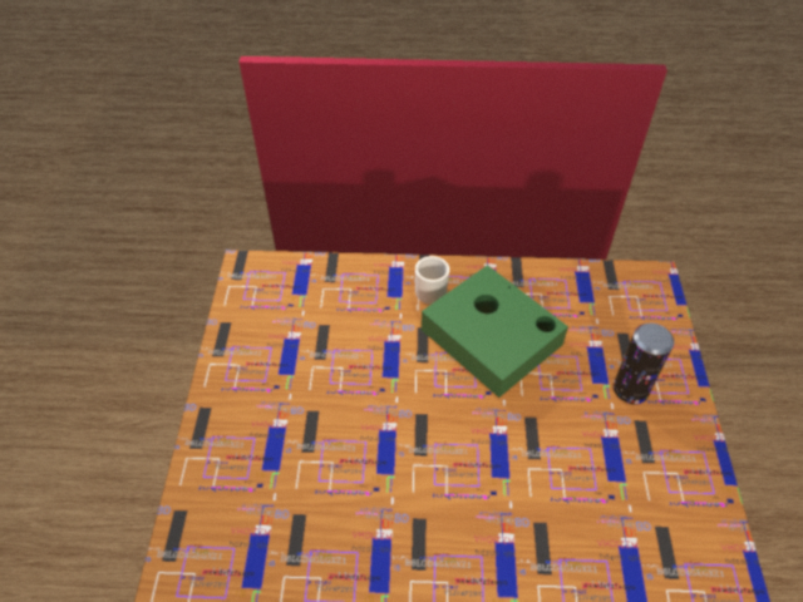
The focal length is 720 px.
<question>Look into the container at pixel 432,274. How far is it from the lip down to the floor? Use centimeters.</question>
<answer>5.2</answer>
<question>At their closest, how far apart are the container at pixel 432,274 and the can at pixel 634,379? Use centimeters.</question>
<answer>29.4</answer>
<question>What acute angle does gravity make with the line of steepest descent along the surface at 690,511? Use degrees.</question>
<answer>90</answer>
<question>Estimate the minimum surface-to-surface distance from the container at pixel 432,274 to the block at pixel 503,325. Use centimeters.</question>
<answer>1.9</answer>
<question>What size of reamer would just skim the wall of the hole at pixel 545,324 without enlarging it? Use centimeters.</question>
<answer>3.1</answer>
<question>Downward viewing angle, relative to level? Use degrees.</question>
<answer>50</answer>
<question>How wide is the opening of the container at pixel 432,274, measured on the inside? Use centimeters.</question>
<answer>4.8</answer>
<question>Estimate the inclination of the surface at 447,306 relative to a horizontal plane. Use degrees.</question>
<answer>0</answer>
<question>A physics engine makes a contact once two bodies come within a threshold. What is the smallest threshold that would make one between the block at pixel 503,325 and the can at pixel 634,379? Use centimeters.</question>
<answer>9.4</answer>
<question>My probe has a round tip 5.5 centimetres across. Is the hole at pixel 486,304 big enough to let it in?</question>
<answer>Nope</answer>
